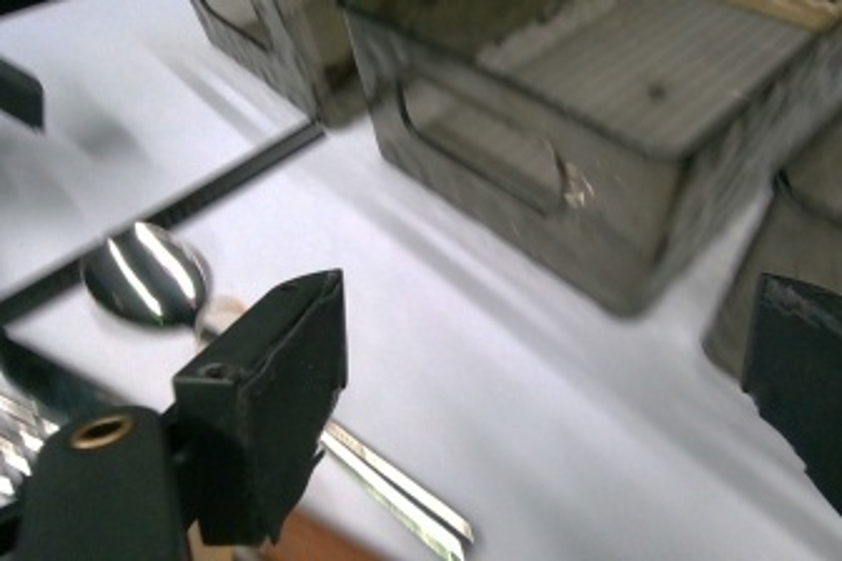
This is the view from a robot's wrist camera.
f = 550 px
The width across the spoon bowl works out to 4.4 cm.
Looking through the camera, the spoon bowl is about 20.4 cm away.
